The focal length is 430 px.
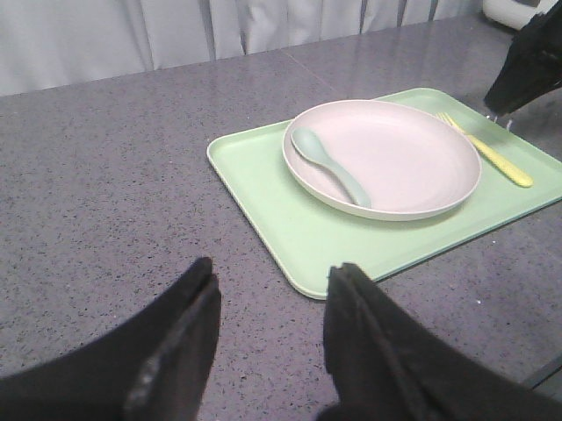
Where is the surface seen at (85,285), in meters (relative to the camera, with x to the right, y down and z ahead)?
(-0.168, 0.081, 0.371)

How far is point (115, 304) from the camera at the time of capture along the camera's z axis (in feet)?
1.172

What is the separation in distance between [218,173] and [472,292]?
0.280 metres

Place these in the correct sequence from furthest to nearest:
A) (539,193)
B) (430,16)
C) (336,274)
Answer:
(430,16) > (539,193) > (336,274)

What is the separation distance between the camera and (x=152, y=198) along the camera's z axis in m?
0.458

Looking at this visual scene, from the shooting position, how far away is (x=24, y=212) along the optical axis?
43.7cm

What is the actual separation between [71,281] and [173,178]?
0.514 feet

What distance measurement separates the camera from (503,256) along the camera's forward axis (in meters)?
0.411

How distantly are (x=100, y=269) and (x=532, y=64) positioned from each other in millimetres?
478

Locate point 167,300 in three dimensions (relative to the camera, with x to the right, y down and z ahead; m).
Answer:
(-0.024, 0.023, 0.090)

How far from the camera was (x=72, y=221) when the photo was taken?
0.429 metres

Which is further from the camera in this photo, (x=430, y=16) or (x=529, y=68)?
(x=430, y=16)

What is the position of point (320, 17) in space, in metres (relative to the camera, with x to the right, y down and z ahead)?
(0.071, -0.322, 0.799)

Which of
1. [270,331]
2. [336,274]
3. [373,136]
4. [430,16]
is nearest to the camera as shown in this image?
[336,274]

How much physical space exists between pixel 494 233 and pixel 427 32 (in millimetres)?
569

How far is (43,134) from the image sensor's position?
54.7cm

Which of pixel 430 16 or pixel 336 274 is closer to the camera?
pixel 336 274

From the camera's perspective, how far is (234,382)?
1.019 ft

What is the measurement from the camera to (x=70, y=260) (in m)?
0.392

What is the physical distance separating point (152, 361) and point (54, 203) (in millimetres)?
437

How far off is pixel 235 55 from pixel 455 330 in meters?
0.583

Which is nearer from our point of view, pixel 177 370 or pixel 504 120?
pixel 177 370

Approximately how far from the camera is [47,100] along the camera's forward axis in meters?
0.614
